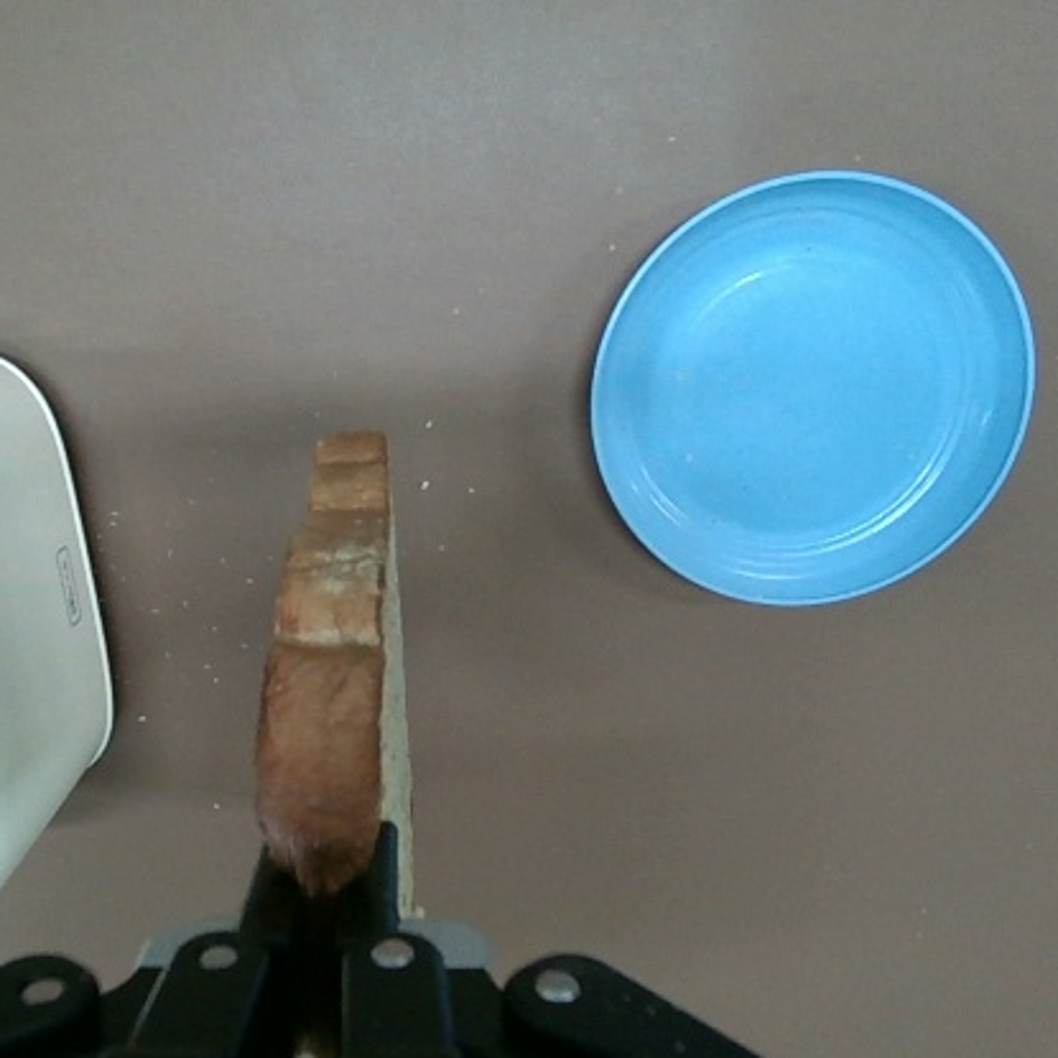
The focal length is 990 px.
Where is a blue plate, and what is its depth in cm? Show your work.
Pixel: (817, 370)
Edge pixels: (651, 549), (972, 228)
Apparent size = √((972 − 651)² + (549 − 228)²) = 454 px
Real size ≈ 19.7 cm
Distance from the camera = focal length × real size ÷ apparent size = 990 × 19.7 ÷ 454 = 43.0 cm
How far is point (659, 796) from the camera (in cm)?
52.9
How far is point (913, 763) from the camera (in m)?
0.517
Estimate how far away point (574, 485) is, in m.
0.488
